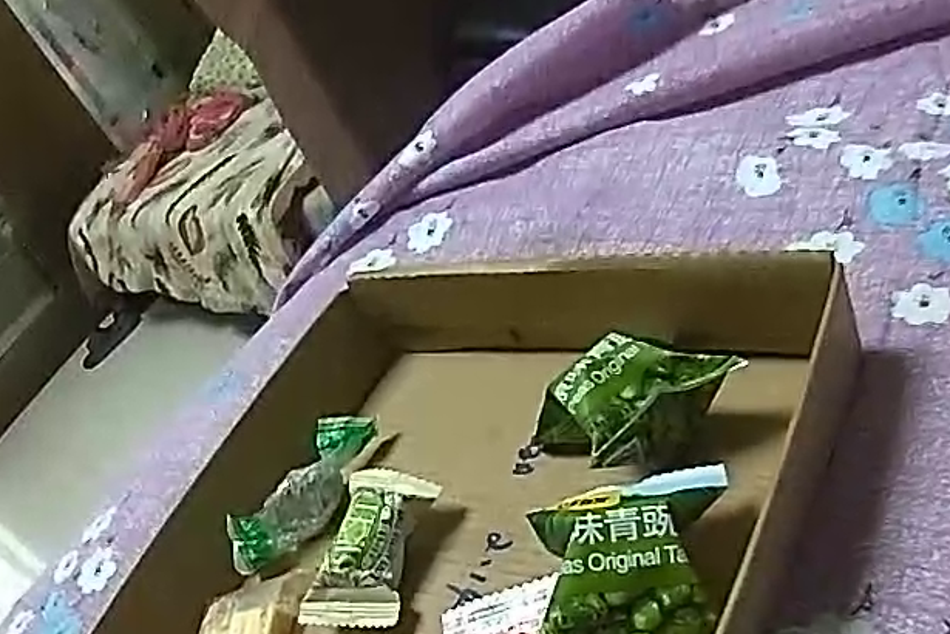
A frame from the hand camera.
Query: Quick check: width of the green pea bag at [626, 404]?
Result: Best guess: 4.3 cm.
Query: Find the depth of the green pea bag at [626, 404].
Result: The camera is 25.9 cm from the green pea bag at [626, 404].
